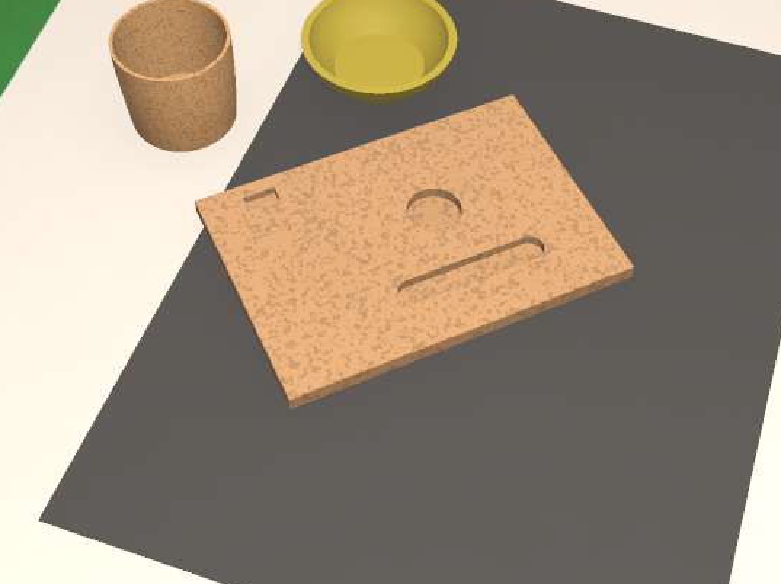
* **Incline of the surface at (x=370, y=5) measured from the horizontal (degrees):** 60
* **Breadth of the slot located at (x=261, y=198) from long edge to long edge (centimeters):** 0.7
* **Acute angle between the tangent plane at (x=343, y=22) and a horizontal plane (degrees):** 55
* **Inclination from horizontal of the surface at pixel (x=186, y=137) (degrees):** 85
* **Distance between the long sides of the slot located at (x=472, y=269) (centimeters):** 1.4
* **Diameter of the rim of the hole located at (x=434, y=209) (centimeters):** 2.7
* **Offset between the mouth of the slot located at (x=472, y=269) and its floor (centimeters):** 0.6
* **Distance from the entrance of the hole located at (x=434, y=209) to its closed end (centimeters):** 0.6
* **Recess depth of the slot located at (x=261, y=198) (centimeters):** 0.4
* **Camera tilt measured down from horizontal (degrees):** 55
